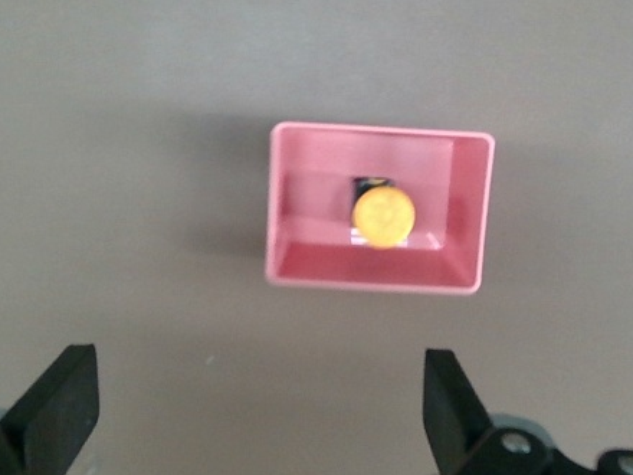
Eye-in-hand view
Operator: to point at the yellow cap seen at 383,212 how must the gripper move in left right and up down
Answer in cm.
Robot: Right: 6.3 centimeters and up: 0.5 centimeters
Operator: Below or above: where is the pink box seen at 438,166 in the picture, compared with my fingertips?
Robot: Above
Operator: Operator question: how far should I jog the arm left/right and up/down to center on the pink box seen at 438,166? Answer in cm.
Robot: Right: 11.8 centimeters and up: 2.4 centimeters
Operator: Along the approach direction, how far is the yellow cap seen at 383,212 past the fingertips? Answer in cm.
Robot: Approximately 19.0 centimeters
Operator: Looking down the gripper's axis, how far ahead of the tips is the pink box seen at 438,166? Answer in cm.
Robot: Approximately 27.2 centimeters
